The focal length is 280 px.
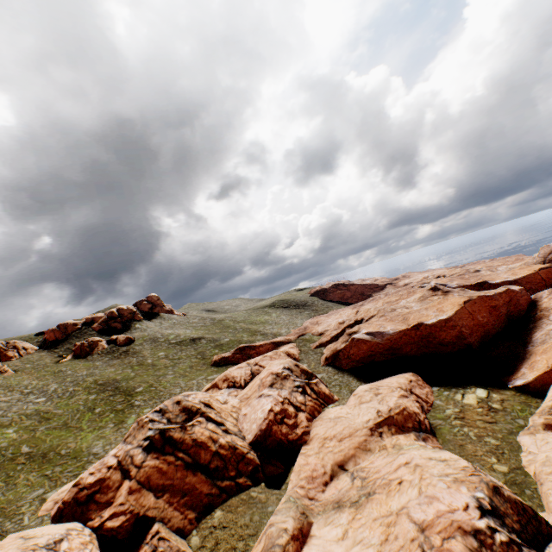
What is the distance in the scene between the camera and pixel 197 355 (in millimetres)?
59125

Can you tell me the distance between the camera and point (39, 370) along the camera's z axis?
5388cm

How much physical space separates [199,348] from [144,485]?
39093mm

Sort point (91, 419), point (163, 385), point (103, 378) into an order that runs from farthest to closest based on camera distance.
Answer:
1. point (103, 378)
2. point (163, 385)
3. point (91, 419)

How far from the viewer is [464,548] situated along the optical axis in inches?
576

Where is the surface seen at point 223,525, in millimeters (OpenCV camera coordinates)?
(-4301, 20582, 22750)

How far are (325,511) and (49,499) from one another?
2612 centimetres

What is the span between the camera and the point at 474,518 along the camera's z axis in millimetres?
15594

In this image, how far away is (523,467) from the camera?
25266 mm

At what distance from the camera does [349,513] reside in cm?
2088

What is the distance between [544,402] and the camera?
96.5 ft

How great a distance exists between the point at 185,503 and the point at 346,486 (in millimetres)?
13892

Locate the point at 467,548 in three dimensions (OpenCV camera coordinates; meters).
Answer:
(10.15, 14.39, 14.59)

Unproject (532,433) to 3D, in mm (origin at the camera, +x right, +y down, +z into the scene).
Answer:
(25828, 15844, 27781)

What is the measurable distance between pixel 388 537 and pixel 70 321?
81.6 m

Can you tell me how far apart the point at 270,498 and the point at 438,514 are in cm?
1450

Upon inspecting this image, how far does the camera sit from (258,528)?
22203 millimetres

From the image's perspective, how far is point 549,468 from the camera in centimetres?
2248

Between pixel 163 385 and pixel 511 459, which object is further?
pixel 163 385

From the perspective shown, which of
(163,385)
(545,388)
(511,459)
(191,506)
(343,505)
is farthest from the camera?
(163,385)

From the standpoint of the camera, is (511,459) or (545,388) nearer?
(511,459)

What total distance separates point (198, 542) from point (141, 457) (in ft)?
27.5

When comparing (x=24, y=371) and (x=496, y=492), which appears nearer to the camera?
(x=496, y=492)
